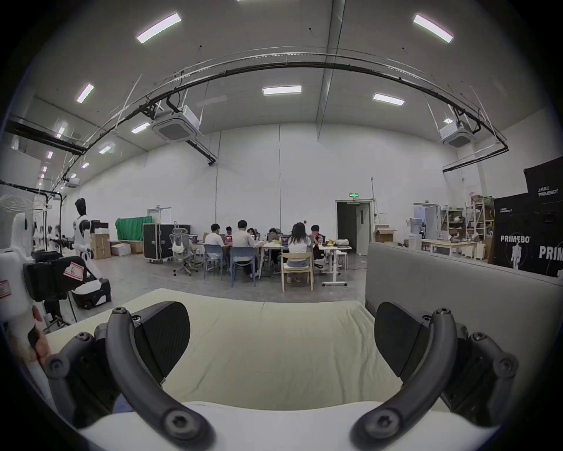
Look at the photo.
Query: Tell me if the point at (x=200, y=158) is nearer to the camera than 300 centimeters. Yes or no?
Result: No.
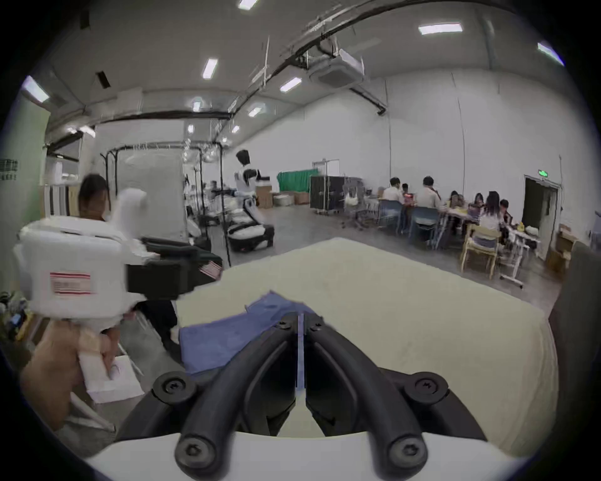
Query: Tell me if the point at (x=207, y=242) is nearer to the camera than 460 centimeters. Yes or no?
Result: Yes.
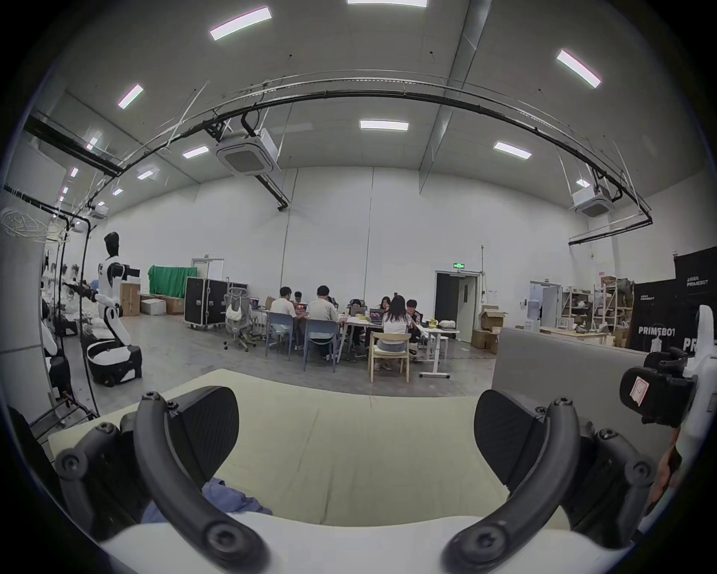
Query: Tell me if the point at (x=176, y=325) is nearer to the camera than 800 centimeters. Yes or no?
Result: Yes.
